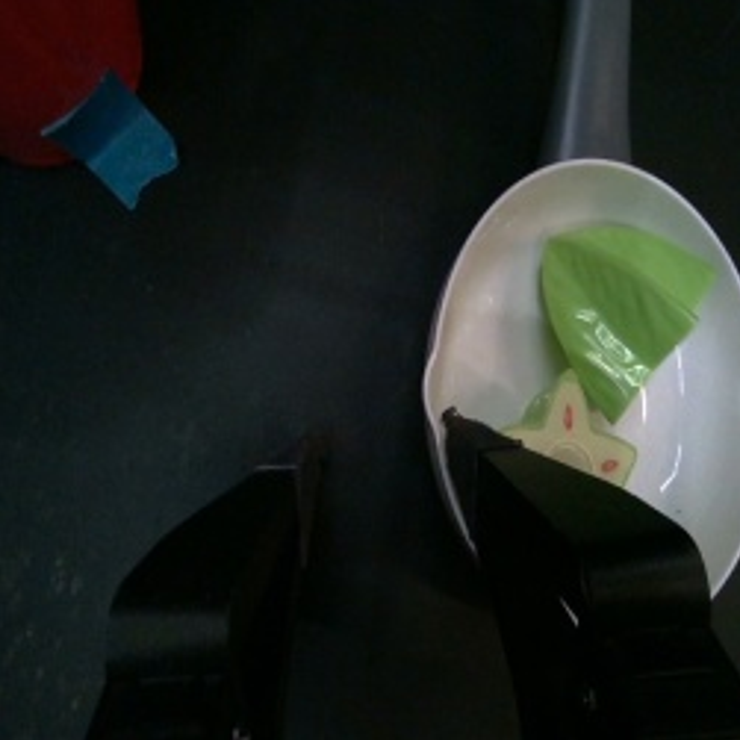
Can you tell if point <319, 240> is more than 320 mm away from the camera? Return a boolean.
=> False
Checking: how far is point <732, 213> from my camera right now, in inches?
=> 7.7
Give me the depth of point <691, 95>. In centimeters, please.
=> 19.9
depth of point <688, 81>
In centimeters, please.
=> 19.9
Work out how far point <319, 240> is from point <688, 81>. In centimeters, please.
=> 17.1
